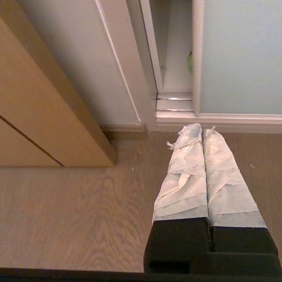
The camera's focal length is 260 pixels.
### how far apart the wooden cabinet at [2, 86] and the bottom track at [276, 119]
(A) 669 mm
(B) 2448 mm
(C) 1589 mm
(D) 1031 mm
A

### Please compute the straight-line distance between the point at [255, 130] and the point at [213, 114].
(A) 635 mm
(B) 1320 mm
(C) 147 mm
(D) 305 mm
C

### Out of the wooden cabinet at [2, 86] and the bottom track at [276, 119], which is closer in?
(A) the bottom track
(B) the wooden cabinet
B

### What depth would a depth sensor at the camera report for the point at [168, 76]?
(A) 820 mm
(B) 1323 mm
A

